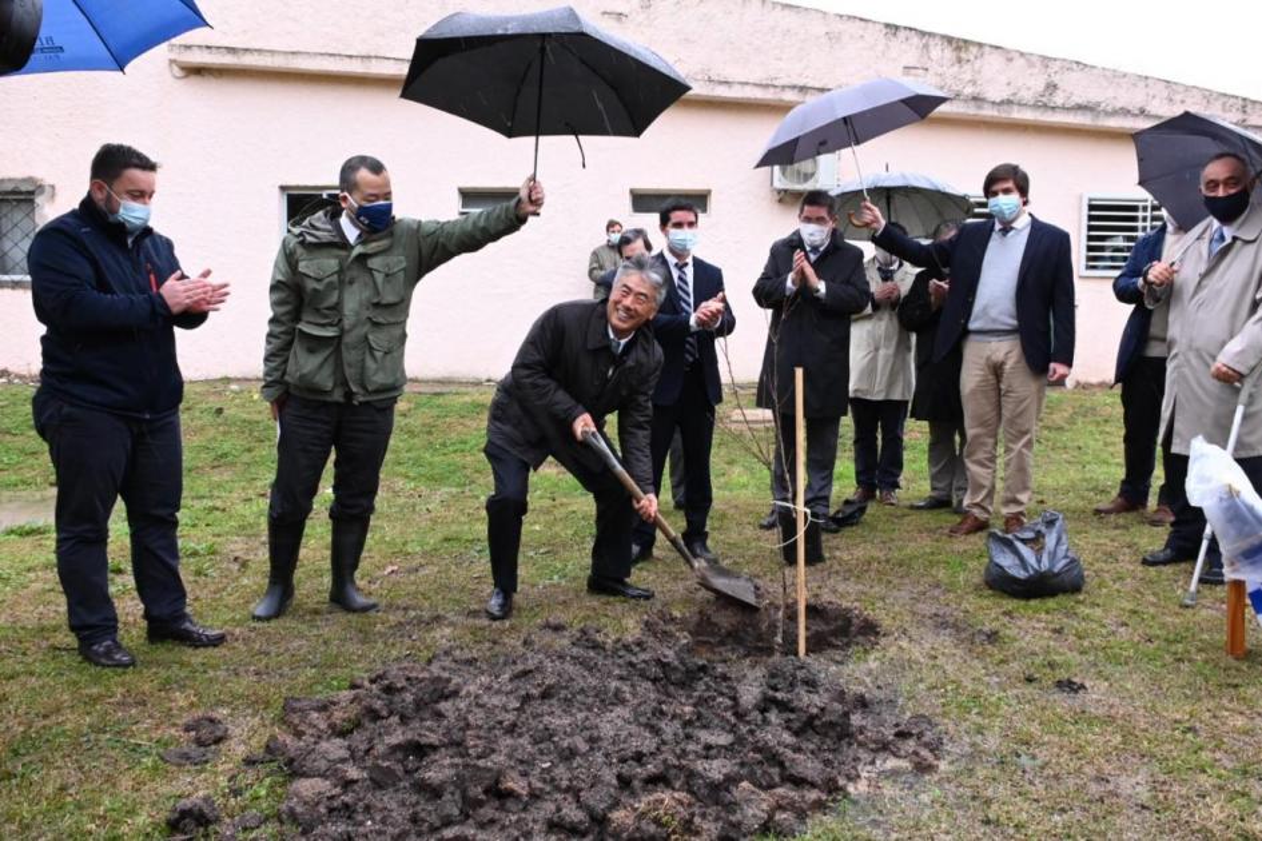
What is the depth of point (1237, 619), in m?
4.199
